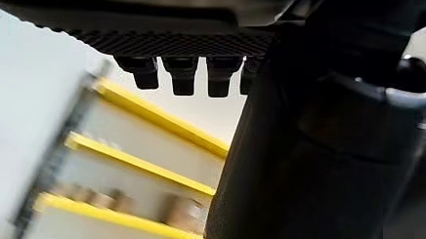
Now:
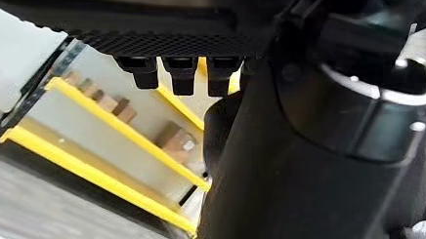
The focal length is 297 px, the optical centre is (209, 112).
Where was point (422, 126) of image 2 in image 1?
on the gripper
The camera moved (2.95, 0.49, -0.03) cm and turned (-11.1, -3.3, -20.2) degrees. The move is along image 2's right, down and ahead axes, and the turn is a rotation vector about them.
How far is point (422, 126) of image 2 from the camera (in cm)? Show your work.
In image 1: it moves with the camera, so can't triangulate
Depth by eye ≈ 6.2 cm
